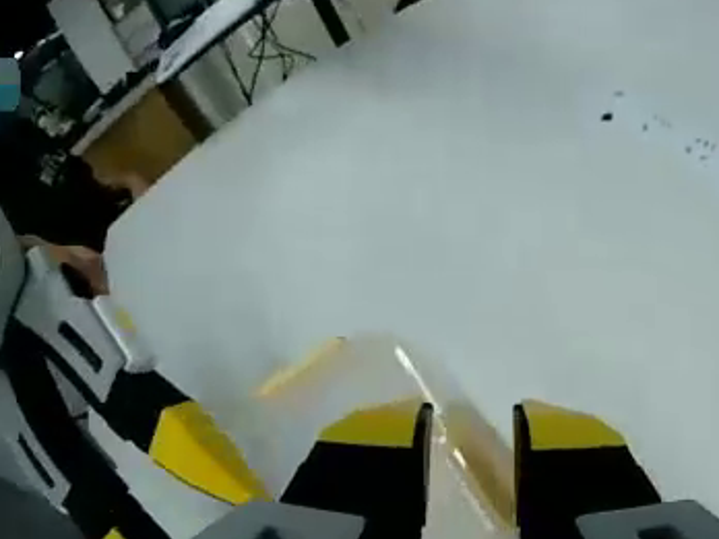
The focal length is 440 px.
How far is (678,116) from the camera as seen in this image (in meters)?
0.255

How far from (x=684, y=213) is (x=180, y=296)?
17.57 inches

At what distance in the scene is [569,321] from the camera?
0.728ft

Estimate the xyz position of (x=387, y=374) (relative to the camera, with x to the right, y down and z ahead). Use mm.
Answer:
(15, 64, 263)

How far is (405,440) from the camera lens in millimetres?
94

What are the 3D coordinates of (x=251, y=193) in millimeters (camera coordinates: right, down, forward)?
(-125, -82, 481)

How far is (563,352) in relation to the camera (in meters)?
0.214

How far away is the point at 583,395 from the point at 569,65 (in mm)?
323

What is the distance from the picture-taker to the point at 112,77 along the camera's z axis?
2.061 m

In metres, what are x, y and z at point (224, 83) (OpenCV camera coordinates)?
(-0.726, -0.895, 2.007)

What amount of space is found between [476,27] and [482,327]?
1.400 ft

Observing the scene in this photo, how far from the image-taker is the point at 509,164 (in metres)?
0.315

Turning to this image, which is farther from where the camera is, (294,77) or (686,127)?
(294,77)

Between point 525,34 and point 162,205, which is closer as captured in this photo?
point 525,34

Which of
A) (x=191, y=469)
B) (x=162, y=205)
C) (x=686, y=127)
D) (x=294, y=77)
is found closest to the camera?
(x=191, y=469)

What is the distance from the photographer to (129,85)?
1.714m

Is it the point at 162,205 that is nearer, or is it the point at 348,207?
the point at 348,207

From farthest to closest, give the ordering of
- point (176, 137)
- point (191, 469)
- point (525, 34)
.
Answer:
point (176, 137), point (525, 34), point (191, 469)

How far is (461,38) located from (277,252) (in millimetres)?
354

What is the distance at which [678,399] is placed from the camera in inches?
6.51

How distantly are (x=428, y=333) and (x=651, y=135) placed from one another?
220mm

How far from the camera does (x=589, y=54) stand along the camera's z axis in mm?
350

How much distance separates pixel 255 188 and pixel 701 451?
0.469 meters
